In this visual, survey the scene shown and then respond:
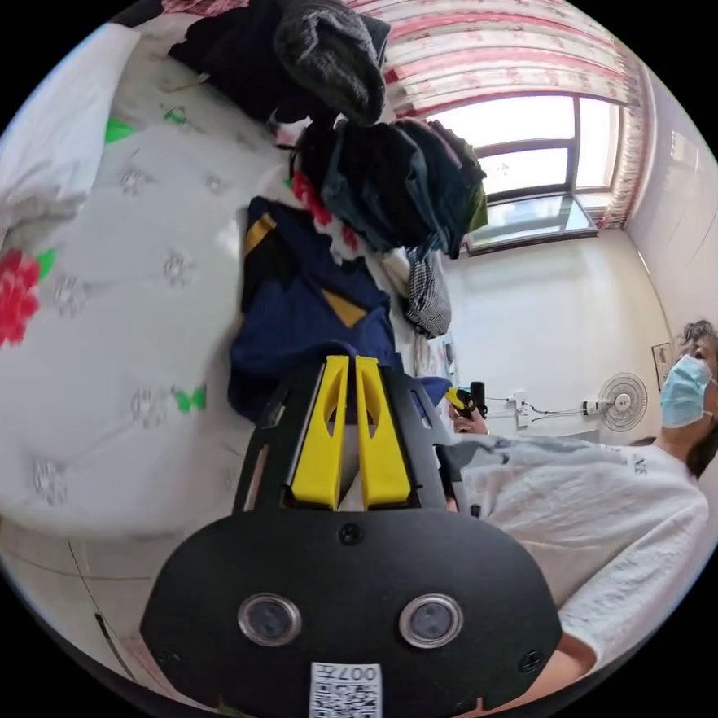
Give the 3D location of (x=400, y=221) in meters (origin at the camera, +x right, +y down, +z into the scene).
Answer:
(0.099, -0.329, 0.484)

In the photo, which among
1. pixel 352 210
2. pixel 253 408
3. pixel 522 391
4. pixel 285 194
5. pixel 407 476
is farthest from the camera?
pixel 522 391

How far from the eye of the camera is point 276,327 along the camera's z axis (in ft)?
0.887

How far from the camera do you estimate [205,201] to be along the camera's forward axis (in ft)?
0.639

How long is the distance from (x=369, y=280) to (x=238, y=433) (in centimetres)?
48.2

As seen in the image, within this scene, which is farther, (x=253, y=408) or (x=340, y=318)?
(x=340, y=318)

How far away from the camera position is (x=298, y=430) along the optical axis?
78mm

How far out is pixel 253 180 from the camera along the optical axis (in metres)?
0.262

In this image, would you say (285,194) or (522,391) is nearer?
(285,194)

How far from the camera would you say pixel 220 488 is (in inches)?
6.91

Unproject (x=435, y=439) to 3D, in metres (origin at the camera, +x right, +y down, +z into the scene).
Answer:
(0.028, 0.029, 0.078)

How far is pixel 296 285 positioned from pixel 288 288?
0.067 ft

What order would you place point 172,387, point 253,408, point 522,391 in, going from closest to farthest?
point 172,387 < point 253,408 < point 522,391

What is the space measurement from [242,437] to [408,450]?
0.203 metres

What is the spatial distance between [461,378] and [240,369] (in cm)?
204.9

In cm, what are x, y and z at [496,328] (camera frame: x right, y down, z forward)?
(122.8, -27.1, 182.5)

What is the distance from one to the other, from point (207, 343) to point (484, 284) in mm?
2265

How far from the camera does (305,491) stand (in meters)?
0.060

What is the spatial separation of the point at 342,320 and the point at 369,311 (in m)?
0.137

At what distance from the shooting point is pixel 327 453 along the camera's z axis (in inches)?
2.84

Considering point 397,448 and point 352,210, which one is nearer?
point 397,448

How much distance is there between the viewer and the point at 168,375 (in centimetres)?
15.6

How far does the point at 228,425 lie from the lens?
7.95 inches
